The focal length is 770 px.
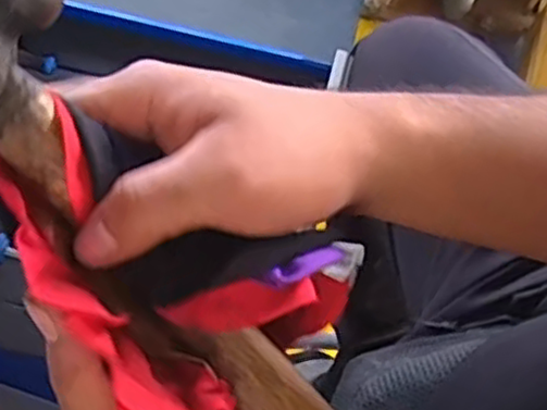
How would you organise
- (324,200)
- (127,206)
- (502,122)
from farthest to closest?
1. (502,122)
2. (324,200)
3. (127,206)

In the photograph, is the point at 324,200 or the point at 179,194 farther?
the point at 324,200

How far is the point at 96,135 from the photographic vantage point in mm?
265

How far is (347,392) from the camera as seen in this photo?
0.48 metres

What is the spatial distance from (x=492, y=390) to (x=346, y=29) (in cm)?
125.2

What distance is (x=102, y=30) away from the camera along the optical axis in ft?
2.48

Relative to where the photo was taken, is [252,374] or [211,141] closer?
[211,141]

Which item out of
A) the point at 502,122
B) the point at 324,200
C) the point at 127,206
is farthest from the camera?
the point at 502,122

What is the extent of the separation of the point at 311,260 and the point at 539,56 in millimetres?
1296

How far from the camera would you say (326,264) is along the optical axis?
11.10 inches

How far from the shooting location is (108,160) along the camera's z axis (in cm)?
26.4

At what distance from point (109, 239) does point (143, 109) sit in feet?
0.16

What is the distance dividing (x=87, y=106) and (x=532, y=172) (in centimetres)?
17.4

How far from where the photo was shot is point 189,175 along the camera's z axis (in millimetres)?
244

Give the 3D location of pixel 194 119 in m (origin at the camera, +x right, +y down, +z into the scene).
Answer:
(-0.027, -0.029, 0.261)

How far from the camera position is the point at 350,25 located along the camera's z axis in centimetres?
156.7

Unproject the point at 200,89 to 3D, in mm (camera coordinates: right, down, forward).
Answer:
(-25, -40, 265)

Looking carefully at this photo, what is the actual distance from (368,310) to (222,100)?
0.58 m

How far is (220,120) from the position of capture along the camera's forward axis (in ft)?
0.85

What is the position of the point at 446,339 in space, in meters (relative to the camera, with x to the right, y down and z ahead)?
(0.112, 0.088, 0.505)

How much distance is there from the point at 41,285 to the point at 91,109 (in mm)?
66

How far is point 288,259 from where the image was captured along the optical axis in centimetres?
28.0
